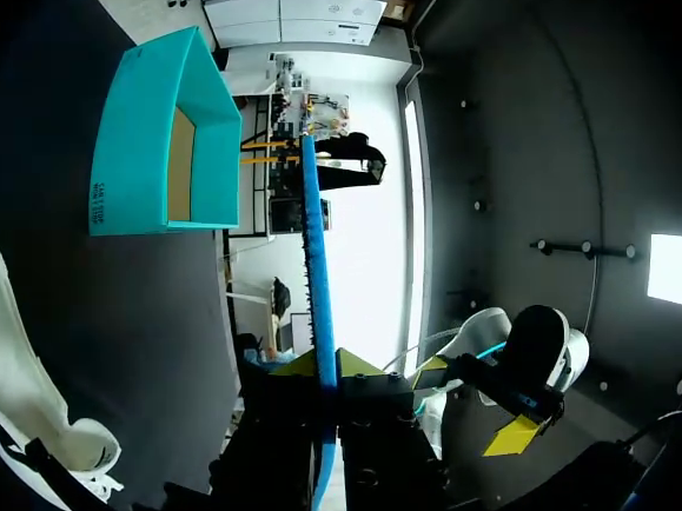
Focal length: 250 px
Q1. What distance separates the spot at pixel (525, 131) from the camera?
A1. 1.81 meters

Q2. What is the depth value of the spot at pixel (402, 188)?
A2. 3.25 meters

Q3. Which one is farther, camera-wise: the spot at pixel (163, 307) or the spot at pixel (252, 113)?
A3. The spot at pixel (252, 113)

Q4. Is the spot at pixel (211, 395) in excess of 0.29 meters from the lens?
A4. Yes

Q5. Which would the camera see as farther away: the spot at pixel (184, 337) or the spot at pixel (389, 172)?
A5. The spot at pixel (389, 172)

